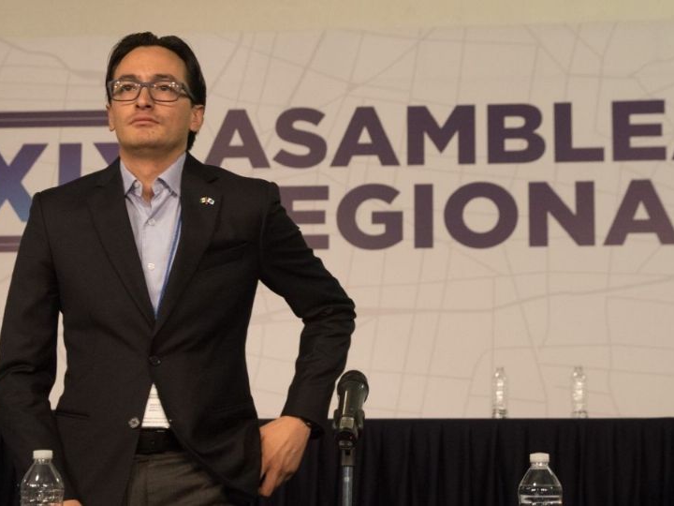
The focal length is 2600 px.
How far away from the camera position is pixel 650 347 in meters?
12.0

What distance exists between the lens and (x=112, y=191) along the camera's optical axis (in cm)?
485

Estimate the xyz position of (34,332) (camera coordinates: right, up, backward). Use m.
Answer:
(-0.54, -0.14, -4.62)

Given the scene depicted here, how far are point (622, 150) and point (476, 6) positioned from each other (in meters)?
1.02

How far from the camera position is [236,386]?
15.6ft

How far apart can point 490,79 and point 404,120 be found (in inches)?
18.0

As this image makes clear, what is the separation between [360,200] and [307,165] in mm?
335

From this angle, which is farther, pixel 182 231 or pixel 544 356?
pixel 544 356

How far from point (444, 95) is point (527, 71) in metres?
0.42

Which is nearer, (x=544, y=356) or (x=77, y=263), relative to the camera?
(x=77, y=263)

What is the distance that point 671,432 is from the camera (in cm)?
952

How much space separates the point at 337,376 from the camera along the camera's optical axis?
4.92 metres

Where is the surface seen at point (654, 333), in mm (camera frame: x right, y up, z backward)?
(1463, -368, -11995)

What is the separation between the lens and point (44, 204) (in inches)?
191

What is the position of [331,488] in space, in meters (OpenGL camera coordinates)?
(-0.02, -0.86, -9.51)

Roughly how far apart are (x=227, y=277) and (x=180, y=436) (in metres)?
0.44

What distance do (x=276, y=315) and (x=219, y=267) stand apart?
24.7ft

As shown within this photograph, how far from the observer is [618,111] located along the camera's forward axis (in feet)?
40.4

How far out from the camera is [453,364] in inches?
476

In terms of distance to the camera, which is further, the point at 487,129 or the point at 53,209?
the point at 487,129

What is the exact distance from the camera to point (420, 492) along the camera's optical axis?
9612 millimetres
